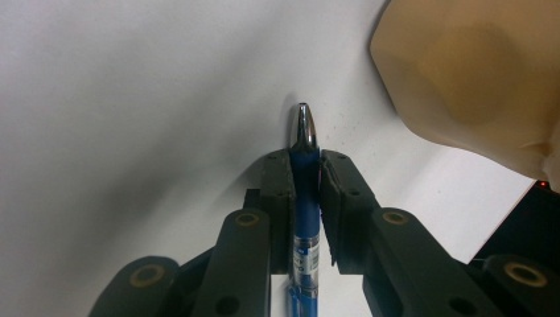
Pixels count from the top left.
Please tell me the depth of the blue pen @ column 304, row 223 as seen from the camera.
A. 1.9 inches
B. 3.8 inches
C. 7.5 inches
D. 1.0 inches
B.
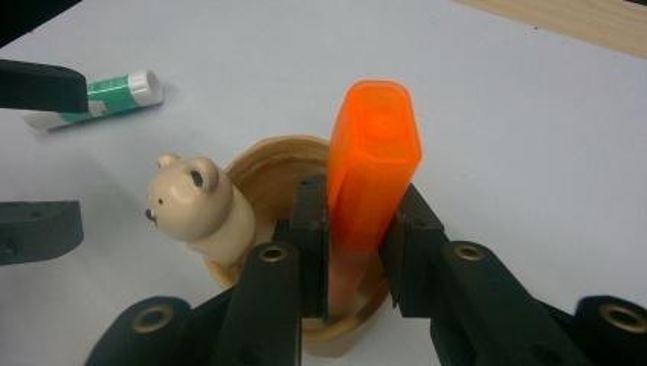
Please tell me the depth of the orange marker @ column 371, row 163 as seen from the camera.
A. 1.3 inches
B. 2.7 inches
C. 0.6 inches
B.
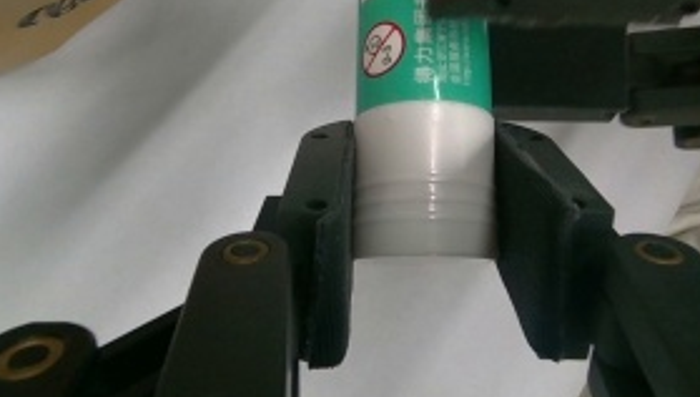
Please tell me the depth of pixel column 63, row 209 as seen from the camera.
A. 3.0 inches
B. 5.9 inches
B.
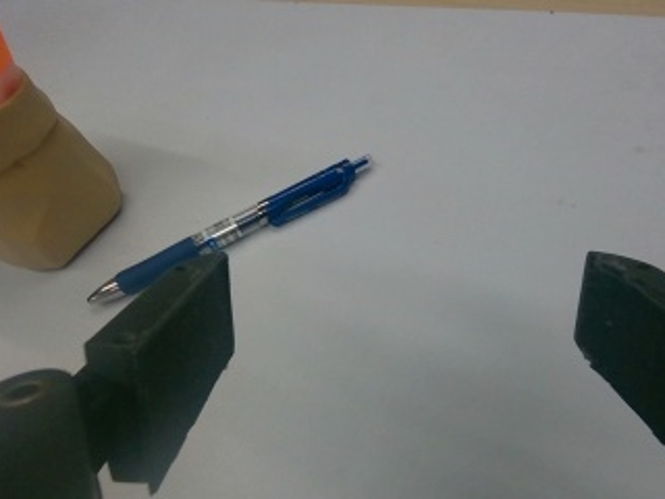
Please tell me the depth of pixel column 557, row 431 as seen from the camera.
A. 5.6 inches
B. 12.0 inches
A.
